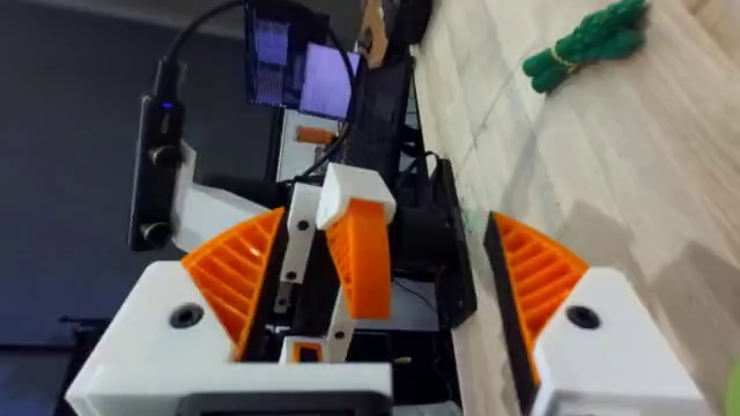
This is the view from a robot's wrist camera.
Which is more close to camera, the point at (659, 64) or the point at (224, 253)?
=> the point at (224, 253)
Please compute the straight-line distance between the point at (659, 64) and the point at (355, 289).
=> 211 mm
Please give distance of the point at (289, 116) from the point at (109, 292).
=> 1301 mm
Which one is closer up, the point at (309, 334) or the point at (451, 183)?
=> the point at (309, 334)
